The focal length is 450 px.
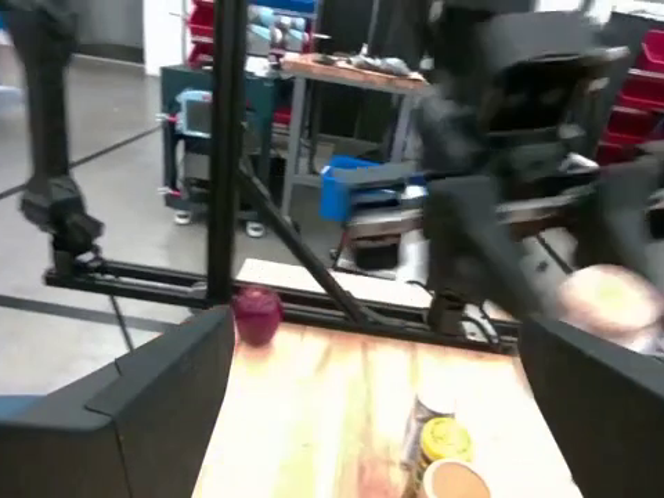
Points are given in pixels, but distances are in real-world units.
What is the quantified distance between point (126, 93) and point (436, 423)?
231.18 inches

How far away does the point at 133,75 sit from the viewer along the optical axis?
5899mm

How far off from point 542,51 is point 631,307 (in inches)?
4.46

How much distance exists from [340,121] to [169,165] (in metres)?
1.458

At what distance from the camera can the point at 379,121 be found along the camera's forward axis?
3408mm

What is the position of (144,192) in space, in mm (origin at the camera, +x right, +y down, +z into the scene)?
(-1249, -373, 2998)

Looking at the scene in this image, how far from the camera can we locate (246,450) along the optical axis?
49.4cm

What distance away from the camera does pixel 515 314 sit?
0.602 feet

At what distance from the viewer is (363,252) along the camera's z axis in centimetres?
23.8

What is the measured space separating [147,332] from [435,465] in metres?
1.616

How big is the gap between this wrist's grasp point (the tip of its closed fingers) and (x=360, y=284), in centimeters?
73.8

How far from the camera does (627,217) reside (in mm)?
200

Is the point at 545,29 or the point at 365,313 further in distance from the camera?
the point at 365,313

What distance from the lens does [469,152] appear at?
23.1 cm

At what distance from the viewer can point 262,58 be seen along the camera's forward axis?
8.081ft

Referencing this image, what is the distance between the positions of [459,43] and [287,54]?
2.568m

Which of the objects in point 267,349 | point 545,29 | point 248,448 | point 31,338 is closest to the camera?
point 545,29

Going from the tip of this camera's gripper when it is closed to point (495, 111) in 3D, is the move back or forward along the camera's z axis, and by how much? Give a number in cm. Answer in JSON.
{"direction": "forward", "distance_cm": 10.6}

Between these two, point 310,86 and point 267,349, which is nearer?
point 267,349

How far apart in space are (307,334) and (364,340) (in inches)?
3.51

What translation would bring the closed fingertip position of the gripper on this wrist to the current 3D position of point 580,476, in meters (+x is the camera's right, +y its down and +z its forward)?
(0.036, 0.024, -0.025)

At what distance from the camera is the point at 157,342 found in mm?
84

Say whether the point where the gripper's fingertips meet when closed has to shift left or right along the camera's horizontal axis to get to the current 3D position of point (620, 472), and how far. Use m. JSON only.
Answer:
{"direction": "right", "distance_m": 0.037}

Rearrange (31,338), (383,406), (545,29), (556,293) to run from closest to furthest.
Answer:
1. (556,293)
2. (545,29)
3. (383,406)
4. (31,338)

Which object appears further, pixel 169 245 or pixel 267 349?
pixel 169 245

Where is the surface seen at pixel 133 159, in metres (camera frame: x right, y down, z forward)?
(-1.569, -0.704, 3.554)

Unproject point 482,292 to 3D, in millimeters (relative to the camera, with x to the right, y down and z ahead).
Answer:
(68, 20, 204)
